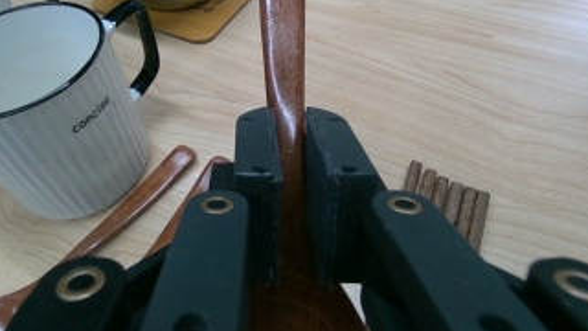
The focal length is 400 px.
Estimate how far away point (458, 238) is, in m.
0.062
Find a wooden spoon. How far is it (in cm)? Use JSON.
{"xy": [296, 308], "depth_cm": 8.2}
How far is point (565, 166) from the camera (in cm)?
24.1
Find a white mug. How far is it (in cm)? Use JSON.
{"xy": [21, 83], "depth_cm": 23.7}
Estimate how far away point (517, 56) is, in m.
0.305
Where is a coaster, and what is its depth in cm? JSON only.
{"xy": [193, 24], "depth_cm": 35.2}
